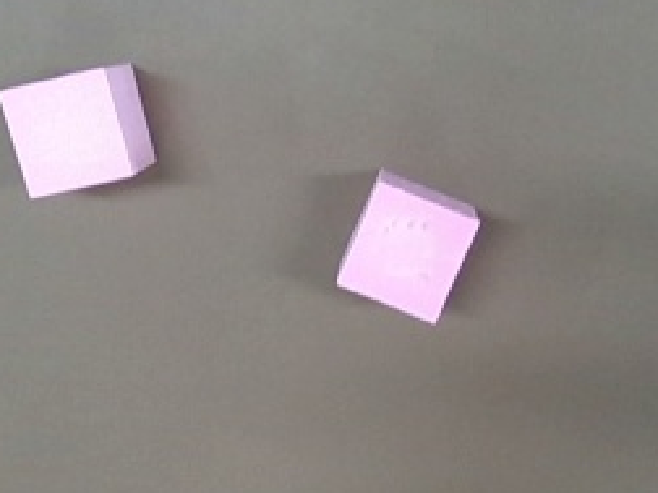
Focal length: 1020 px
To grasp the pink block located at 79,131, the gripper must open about 7.4 centimeters.
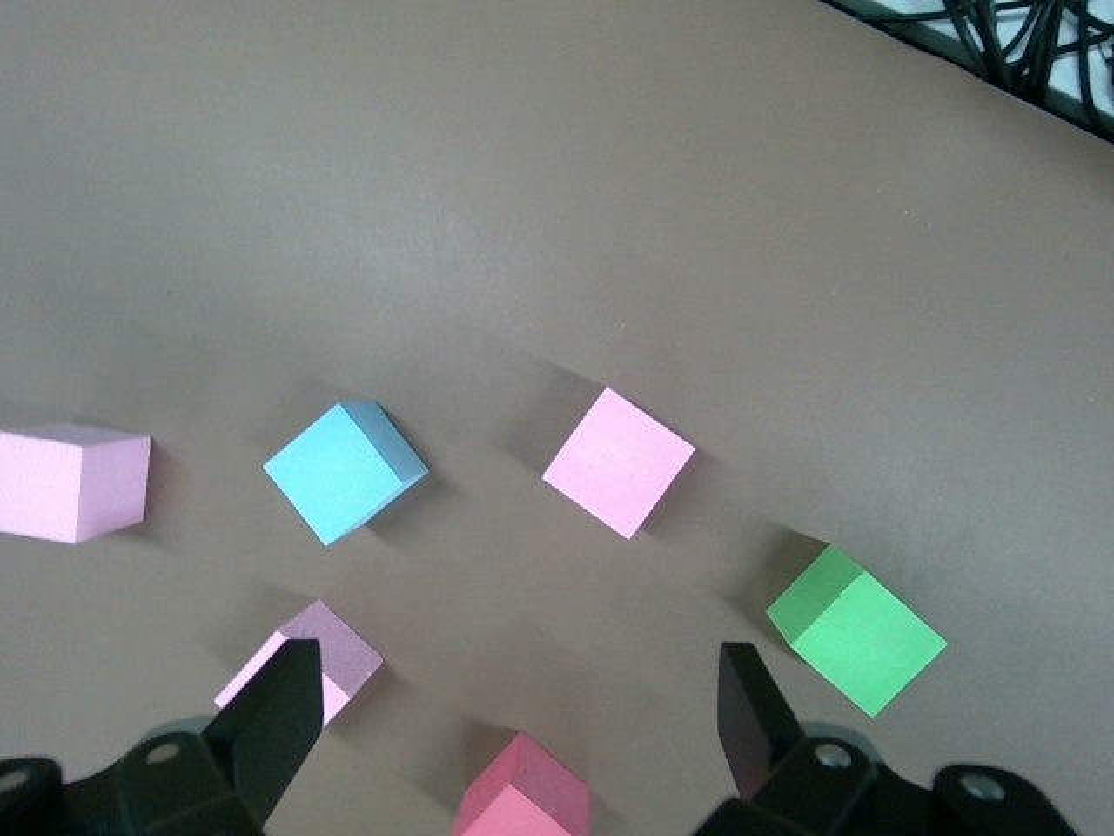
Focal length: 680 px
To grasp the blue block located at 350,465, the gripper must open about 7.5 centimeters.
